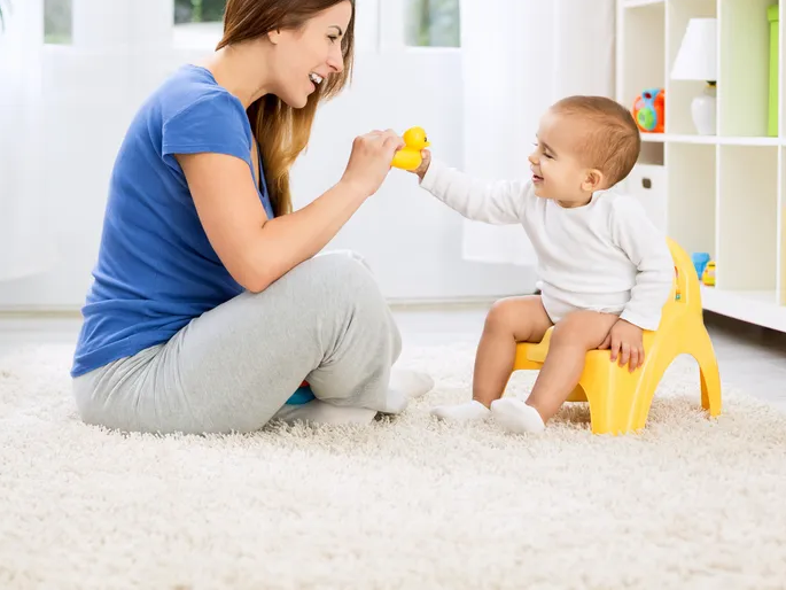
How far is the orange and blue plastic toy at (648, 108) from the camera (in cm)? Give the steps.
Opposite edges: (648, 88), (648, 132)
Physical size ≈ 12.1 cm
Apparent size = 132 - 88 = 44 px
Focal length ≈ 1130 px
Depth = focal length × physical size / apparent size = 1130 × 12.1 / 44 = 310.8 cm
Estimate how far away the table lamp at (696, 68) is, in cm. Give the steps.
Opposite edges: (699, 17), (699, 135)
Physical size ≈ 29.5 cm
Apparent size = 135 - 17 = 118 px
Depth = focal length × physical size / apparent size = 1130 × 29.5 / 118 = 282.5 cm
